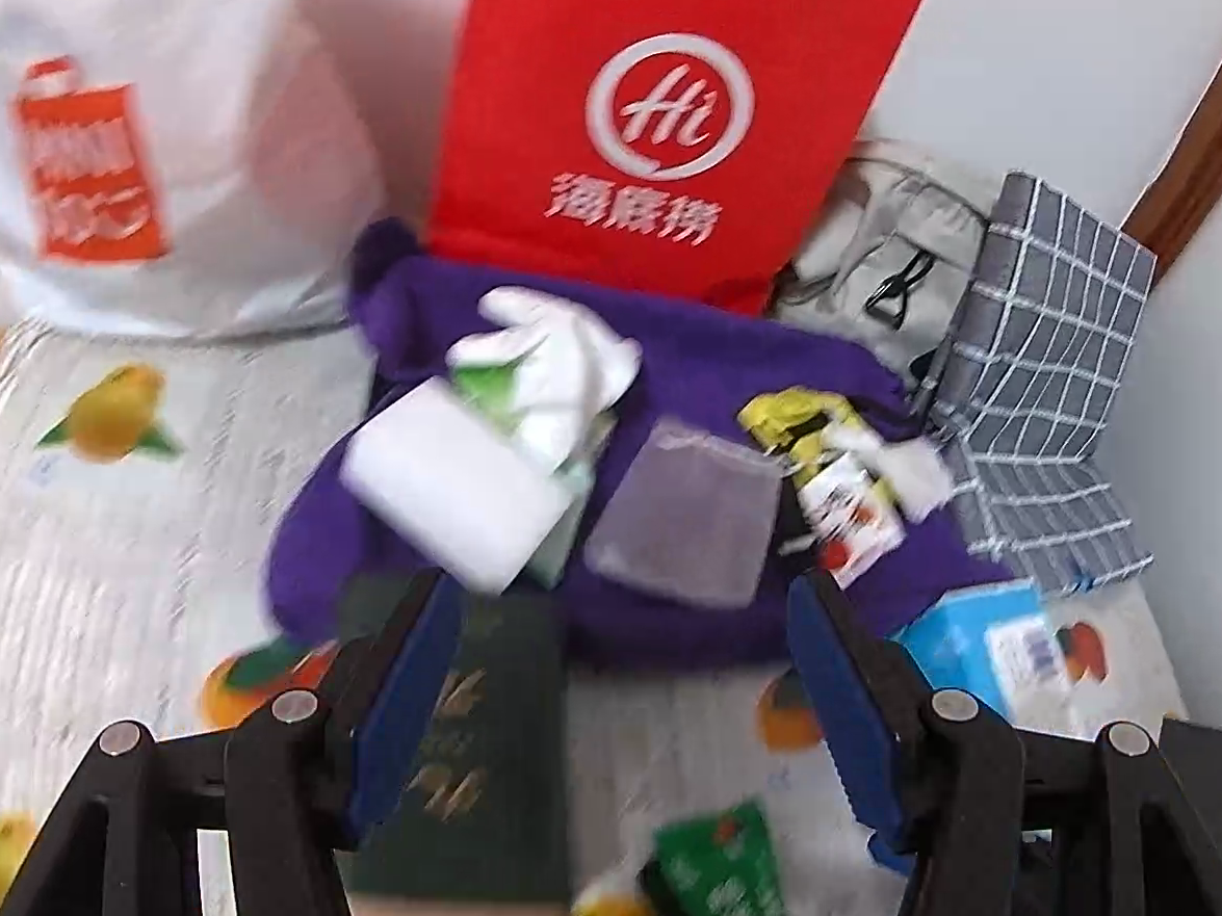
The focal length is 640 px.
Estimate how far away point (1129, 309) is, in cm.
43.8
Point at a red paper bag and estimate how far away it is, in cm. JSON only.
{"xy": [672, 66], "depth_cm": 28.6}
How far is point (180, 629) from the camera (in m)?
0.211
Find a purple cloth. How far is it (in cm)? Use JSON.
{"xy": [706, 362], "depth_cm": 41.0}
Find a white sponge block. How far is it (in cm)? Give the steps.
Position in the image: (429, 465)
Edges: (406, 538), (499, 432)
Apparent span = sqrt((499 - 406)^2 + (538 - 432)^2) = 141 px
Real span ≈ 5.6 cm
Distance = focal length * real span / apparent span = 640 * 5.6 / 141 = 25.4 cm
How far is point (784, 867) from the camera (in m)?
0.226
